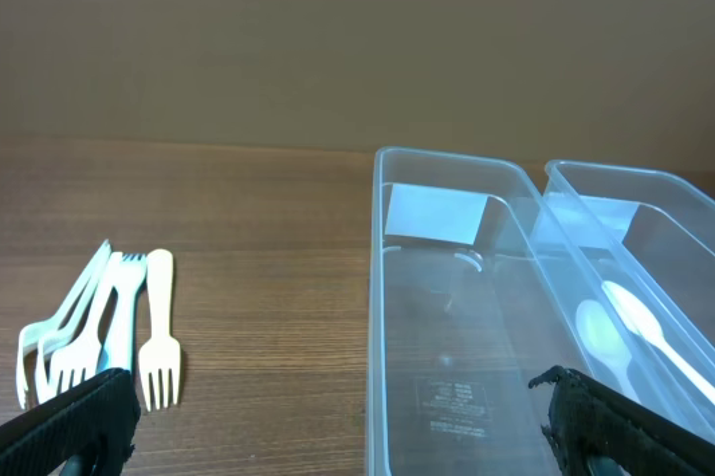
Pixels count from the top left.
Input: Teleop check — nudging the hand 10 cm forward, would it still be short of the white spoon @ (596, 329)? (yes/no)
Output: Yes
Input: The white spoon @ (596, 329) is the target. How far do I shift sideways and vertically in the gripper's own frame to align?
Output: Right: 18 cm, down: 12 cm
